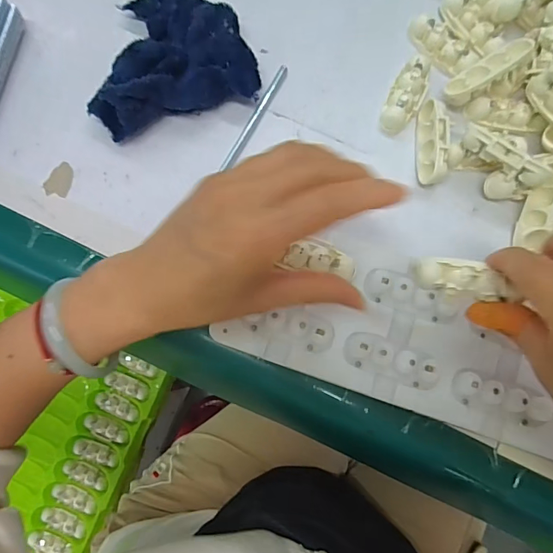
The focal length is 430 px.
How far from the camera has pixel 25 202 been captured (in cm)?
31.3

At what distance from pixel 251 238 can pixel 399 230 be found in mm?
174

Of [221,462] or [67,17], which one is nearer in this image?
[67,17]

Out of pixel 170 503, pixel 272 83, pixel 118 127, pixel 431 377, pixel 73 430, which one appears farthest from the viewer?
pixel 73 430

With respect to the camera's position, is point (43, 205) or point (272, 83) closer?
point (43, 205)

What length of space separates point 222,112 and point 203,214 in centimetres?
17.2

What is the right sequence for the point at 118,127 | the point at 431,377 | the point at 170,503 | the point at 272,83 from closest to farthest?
the point at 431,377 → the point at 118,127 → the point at 272,83 → the point at 170,503

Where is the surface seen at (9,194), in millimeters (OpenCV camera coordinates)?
(-200, -61, 314)

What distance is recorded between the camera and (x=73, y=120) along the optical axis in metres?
0.330

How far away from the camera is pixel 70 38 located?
1.150ft

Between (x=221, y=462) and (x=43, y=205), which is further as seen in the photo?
(x=221, y=462)

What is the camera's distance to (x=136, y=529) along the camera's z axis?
1.256 ft

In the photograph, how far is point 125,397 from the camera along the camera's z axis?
54.0cm

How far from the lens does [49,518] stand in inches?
19.46

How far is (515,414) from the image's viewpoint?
287mm

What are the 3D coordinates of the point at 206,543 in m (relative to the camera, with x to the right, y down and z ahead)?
(-0.046, 0.176, 0.266)

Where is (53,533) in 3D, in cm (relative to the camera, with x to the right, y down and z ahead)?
(-28.0, 32.3, 49.4)

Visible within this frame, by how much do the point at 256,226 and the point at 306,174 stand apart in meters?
0.037

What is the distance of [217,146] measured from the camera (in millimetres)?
335

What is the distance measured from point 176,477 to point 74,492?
0.606 feet

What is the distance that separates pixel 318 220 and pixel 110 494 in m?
0.482

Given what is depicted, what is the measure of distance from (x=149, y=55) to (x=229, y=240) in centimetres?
21.8

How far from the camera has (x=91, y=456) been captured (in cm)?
51.7
